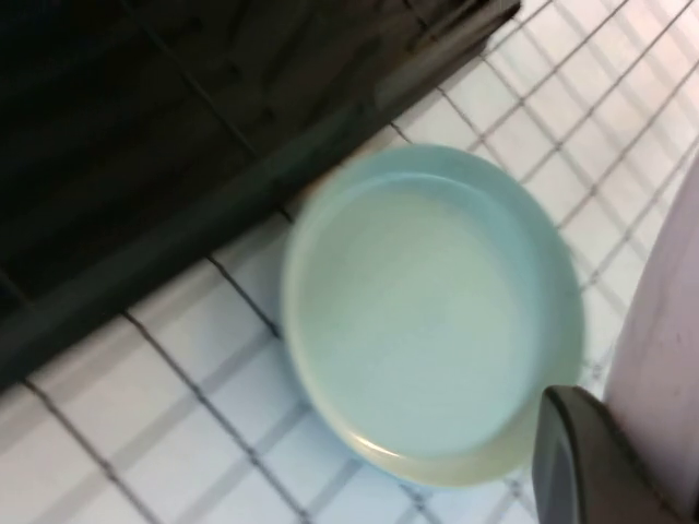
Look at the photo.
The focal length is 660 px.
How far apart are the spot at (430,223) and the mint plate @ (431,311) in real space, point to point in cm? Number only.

5.3

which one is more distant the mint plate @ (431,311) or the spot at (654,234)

spot at (654,234)

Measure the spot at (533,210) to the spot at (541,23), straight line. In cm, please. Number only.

18.2

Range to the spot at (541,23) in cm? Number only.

49.7

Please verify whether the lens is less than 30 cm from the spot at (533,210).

Nope.

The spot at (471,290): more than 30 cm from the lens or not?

Yep.

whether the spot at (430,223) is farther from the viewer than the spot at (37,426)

Yep.

